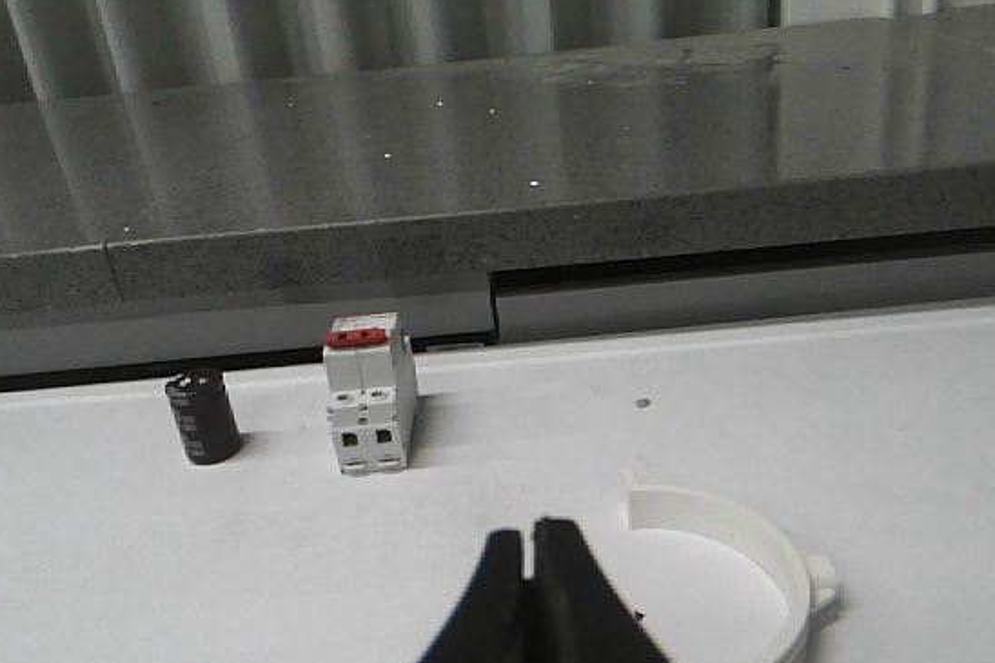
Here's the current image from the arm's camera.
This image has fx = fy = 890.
The separation between the fingertips and the small black cylinder @ (197,396) measures 0.400 m.
